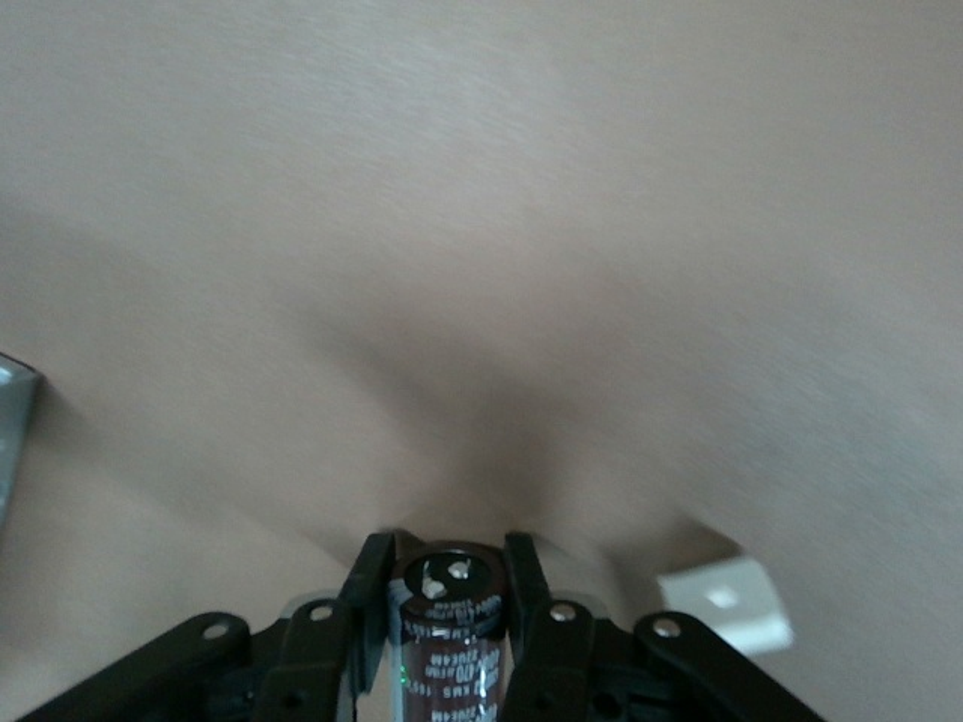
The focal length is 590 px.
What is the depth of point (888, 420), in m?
0.140
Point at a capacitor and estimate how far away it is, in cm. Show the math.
Position in the image: (447, 630)
Edge pixels: (390, 631), (504, 631)
Size in pixels = 504 - 390 = 114 px
Real size ≈ 2.7 cm
Distance = focal length · real size / size in pixels = 590 · 2.7 / 114 = 14.0 cm
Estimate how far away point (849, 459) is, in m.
0.143
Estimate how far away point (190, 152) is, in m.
0.140
